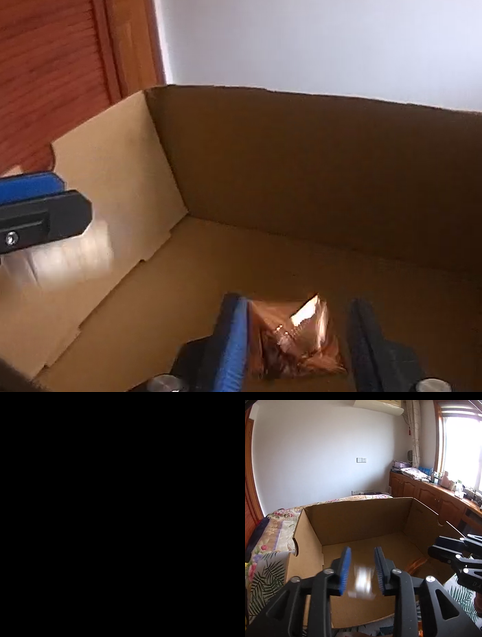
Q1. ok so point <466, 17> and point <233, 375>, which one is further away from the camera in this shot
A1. point <466, 17>

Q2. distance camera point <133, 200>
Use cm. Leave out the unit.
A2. 33.8

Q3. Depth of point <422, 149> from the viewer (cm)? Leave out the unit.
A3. 25.2

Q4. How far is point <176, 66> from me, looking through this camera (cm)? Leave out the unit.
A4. 215.4

